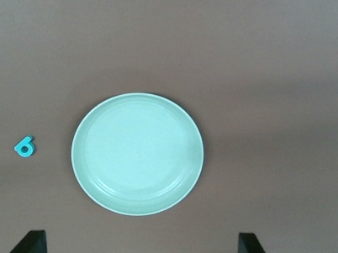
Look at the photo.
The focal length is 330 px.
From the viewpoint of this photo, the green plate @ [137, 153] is 50.9 centimetres away.
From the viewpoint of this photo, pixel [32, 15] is 44.5 centimetres away.
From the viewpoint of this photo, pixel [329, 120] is 51.5 centimetres away.
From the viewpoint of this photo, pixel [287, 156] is 52.9 centimetres away.
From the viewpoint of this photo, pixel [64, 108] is 48.6 centimetres away.
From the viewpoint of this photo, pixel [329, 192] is 55.1 centimetres away.
